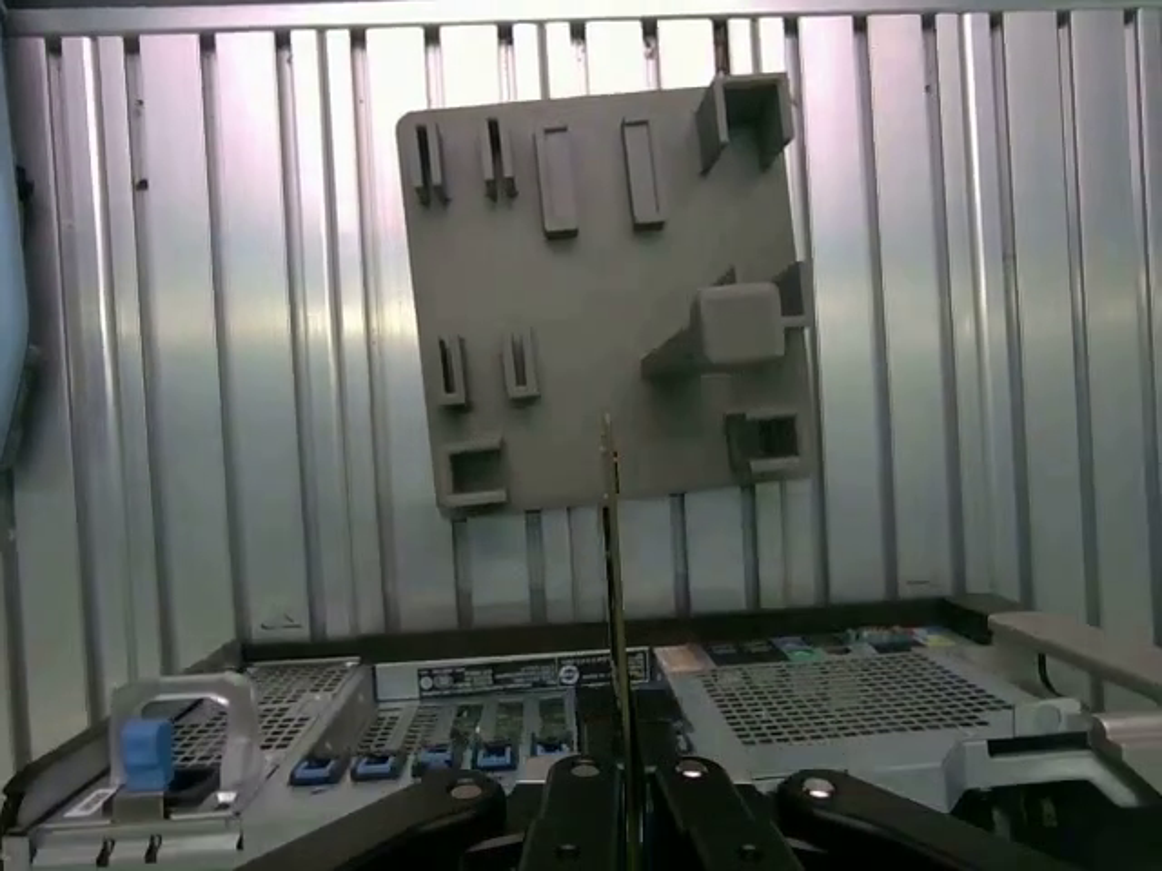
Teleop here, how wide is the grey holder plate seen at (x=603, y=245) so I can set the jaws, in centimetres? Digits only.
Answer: 19.9
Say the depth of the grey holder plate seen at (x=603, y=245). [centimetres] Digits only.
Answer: 38.4
